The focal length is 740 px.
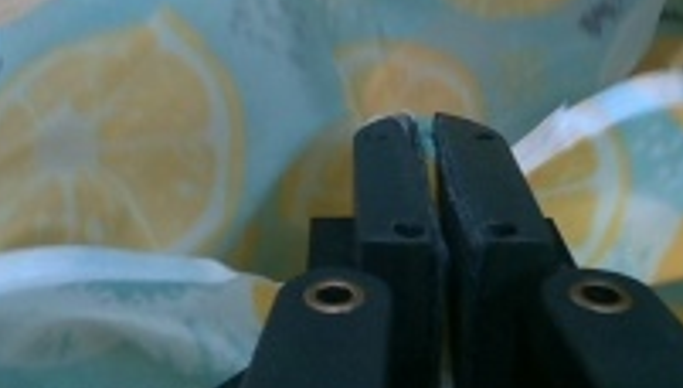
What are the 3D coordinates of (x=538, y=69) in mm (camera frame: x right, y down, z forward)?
(36, -23, 135)

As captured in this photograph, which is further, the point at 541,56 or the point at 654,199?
the point at 541,56

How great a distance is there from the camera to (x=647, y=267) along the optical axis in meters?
0.099

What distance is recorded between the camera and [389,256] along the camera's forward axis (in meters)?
0.078

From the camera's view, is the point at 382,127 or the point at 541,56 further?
the point at 541,56

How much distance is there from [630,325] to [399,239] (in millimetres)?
24

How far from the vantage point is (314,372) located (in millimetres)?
62

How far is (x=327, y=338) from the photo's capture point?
2.61 inches

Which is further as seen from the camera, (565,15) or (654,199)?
(565,15)

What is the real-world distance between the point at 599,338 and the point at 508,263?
0.014 meters

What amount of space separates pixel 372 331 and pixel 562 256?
0.025 meters

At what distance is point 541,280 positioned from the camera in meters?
0.075

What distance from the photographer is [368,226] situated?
80 millimetres

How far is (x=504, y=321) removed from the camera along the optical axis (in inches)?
3.07

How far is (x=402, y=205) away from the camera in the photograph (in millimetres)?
84

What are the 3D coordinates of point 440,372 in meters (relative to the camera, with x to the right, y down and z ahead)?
(0.011, 0.019, 0.082)

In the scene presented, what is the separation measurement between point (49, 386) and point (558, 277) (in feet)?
0.206
